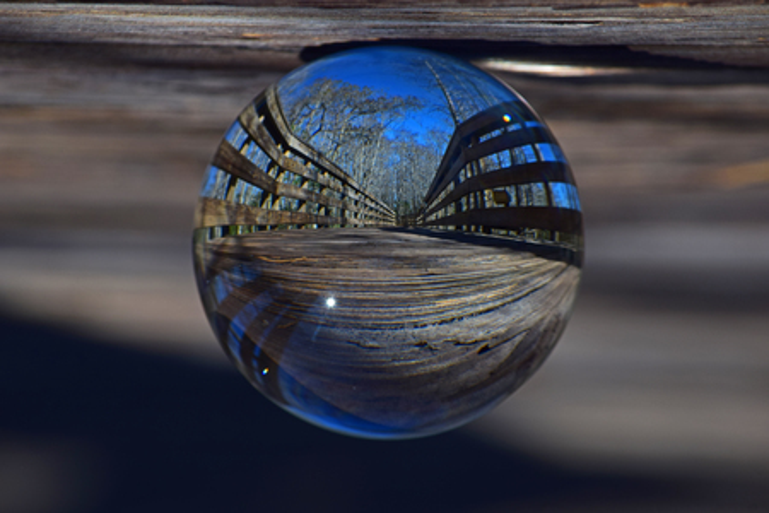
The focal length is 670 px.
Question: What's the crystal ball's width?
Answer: 7.9 cm

